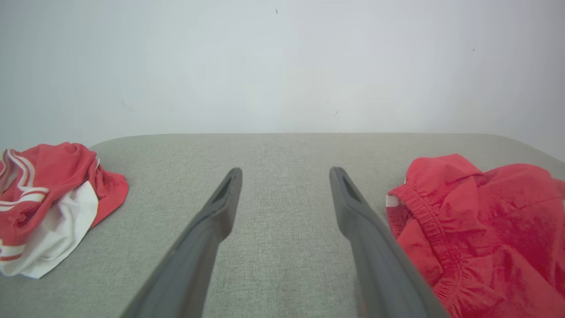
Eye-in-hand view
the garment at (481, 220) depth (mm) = 203
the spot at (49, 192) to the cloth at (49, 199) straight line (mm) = 14
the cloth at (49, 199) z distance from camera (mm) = 209
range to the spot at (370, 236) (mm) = 71
